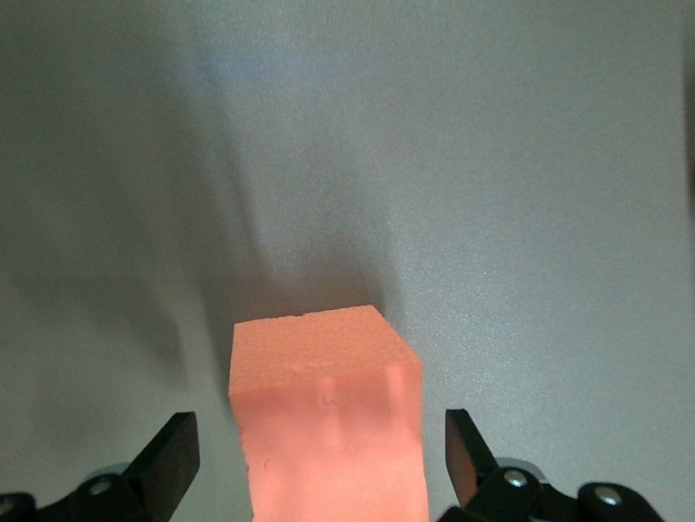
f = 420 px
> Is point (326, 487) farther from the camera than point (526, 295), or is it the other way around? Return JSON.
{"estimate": "point (526, 295)"}
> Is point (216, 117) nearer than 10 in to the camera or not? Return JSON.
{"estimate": true}
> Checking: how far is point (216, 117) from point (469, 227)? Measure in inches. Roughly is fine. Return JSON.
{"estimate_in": 5}
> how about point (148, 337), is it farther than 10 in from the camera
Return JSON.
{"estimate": false}
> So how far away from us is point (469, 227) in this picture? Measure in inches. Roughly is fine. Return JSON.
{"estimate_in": 7}
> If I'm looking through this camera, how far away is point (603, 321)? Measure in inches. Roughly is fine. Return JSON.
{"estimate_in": 8}
